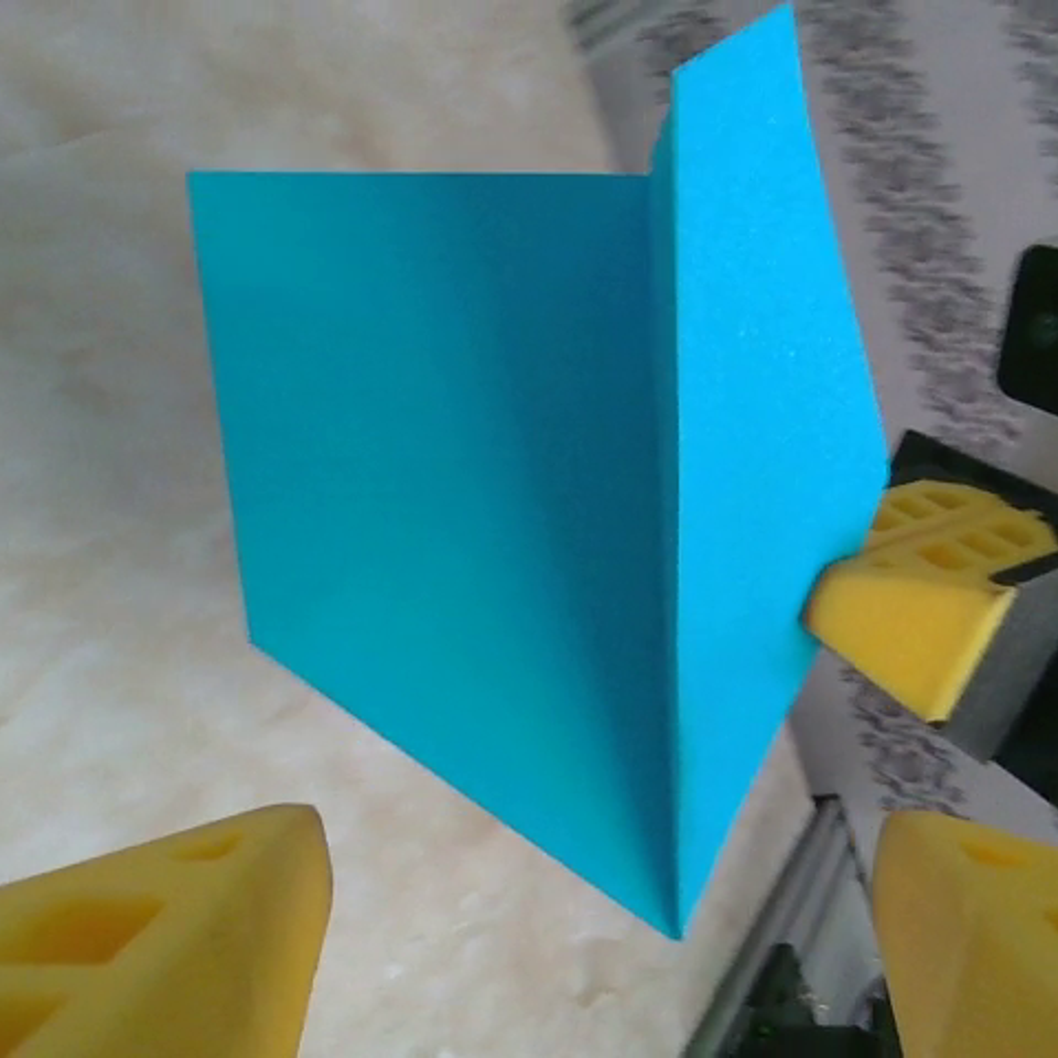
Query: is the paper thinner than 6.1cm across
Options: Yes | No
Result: No
